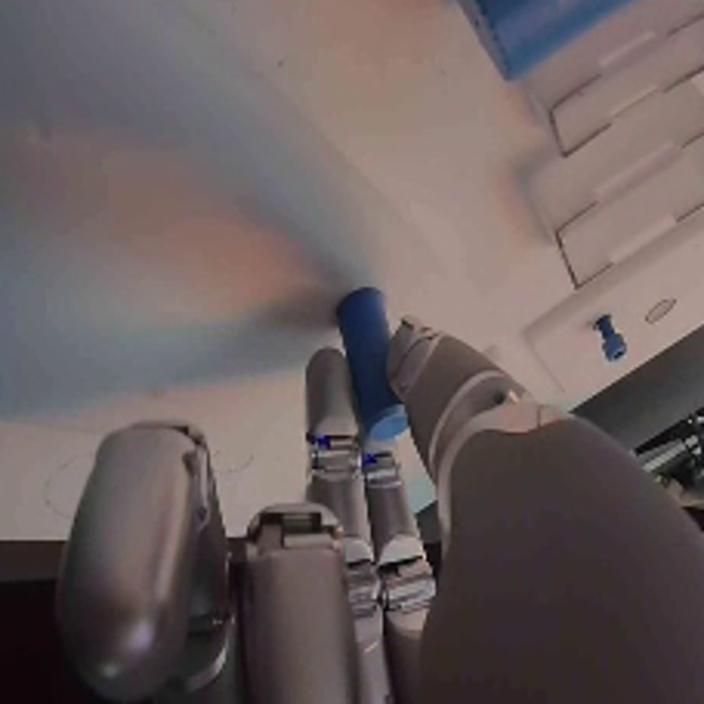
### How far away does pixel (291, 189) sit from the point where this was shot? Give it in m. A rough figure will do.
0.12m

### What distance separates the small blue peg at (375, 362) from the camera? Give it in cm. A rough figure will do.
13cm

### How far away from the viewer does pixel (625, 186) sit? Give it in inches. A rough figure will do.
5in

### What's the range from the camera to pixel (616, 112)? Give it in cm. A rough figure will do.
10cm

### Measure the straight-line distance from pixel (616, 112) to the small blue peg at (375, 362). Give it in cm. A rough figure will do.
10cm

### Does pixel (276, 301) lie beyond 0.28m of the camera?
no

